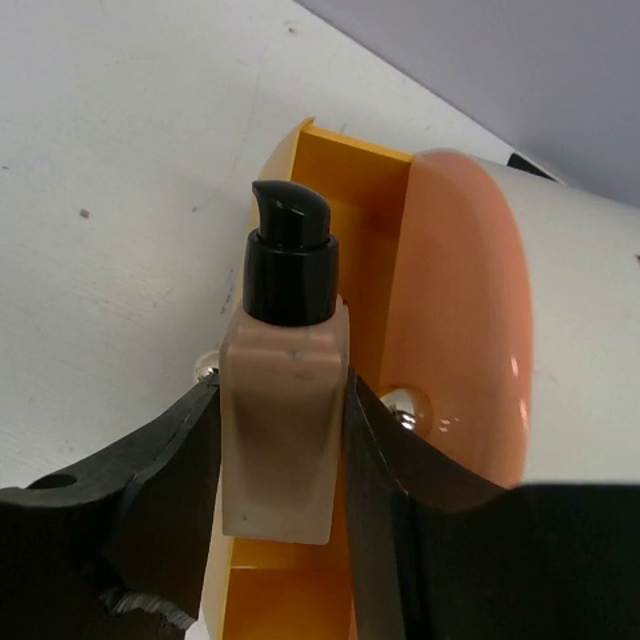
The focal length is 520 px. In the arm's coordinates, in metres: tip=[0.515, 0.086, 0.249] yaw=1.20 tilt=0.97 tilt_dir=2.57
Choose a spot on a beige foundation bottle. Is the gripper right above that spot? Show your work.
Beige foundation bottle: at (286, 346)
Going straight down, the gripper lands at: (283, 386)
Gap right in the picture ≈ -0.004 m
Gap up in the picture ≈ 0.011 m
Picture right, in the arm's axes = (cos(yaw), sin(yaw)) = (cos(1.20), sin(1.20)) = (0.362, 0.932)
Picture up, in the arm's axes = (-sin(yaw), cos(yaw)) = (-0.932, 0.362)
Move = gap right · picture right + gap up · picture up = -0.004 · (0.362, 0.932) + 0.011 · (-0.932, 0.362) = (-0.012, 0.000) m
Target = tip + move = (0.515, 0.086) + (-0.012, 0.000) = (0.503, 0.086) m
Length of the move = √((-0.012)² + 0.000²) = 0.012 m
Lined up (within 0.02 m)? 0.012 < 0.02, so yes
